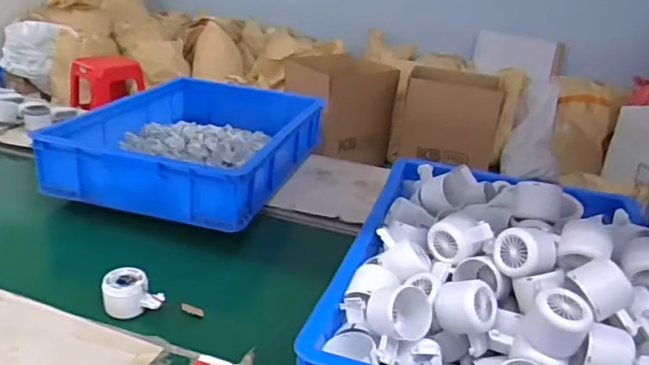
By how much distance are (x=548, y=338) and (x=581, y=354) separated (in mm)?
33

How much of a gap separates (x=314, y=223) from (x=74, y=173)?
457 millimetres

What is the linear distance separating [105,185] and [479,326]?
717 mm

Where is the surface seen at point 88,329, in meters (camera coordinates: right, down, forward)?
(-0.322, 0.200, 0.773)

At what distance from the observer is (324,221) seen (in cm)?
112.2

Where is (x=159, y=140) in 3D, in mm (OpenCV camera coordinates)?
(-369, -95, 1266)

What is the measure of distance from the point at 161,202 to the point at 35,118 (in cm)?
62.6

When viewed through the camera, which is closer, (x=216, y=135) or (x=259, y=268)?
(x=259, y=268)

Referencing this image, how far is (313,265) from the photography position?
1.112m

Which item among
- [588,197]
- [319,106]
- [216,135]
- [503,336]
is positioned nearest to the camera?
[503,336]

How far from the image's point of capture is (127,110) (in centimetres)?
133.3

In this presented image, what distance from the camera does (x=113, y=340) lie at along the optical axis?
759 mm

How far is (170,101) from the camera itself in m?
1.537

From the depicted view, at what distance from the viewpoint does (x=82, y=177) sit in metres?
1.034

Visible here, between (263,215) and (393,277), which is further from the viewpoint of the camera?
(263,215)

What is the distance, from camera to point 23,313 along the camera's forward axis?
0.788m

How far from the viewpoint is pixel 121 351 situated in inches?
29.19

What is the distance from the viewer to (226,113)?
1.554m

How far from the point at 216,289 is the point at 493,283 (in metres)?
0.621

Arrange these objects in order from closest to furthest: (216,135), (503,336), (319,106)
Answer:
(503,336), (216,135), (319,106)

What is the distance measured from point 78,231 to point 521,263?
85.5cm

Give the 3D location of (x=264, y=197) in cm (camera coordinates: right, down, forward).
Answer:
(-12.3, 3.0, 116.0)

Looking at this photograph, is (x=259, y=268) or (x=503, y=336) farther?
(x=259, y=268)
